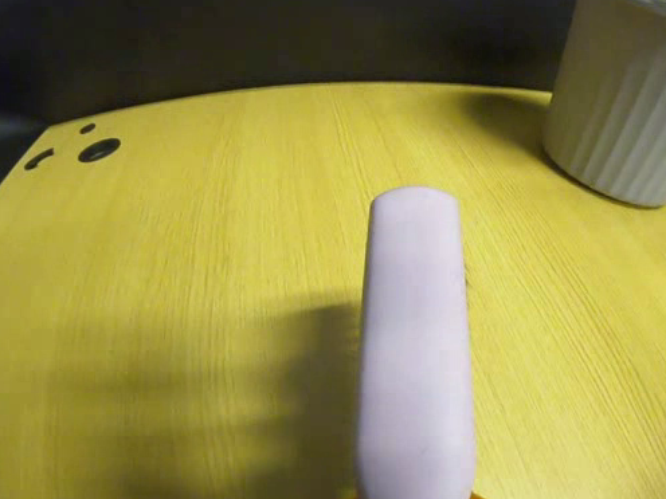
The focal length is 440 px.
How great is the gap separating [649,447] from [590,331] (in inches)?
4.08

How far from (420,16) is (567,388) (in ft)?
1.603

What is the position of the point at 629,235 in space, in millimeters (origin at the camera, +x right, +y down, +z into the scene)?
(273, -24, 333)

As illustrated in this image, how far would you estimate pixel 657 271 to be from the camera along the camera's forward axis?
0.299 meters

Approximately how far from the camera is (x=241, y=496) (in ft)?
0.616

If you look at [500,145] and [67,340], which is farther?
[500,145]

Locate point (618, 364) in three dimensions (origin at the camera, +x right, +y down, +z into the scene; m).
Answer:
(0.192, 0.085, 0.235)

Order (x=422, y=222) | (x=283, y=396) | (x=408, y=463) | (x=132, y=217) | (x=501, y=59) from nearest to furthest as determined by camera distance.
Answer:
1. (x=408, y=463)
2. (x=422, y=222)
3. (x=283, y=396)
4. (x=132, y=217)
5. (x=501, y=59)

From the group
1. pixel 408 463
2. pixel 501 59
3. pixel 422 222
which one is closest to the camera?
pixel 408 463

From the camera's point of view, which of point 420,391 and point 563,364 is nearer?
point 420,391

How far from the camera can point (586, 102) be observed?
33.2 centimetres

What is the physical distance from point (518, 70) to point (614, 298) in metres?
0.429

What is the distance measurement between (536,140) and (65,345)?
528mm

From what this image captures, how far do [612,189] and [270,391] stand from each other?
380mm

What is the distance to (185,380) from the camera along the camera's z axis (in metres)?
0.243

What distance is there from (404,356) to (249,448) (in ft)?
0.472

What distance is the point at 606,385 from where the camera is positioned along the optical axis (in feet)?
0.734

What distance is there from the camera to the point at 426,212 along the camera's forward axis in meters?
0.152

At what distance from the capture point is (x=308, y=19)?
1.484ft

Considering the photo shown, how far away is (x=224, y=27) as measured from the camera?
0.449m

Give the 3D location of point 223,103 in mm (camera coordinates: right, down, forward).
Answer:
(-151, -219, 529)

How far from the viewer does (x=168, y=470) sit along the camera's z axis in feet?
0.652

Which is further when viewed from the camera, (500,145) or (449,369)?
(500,145)
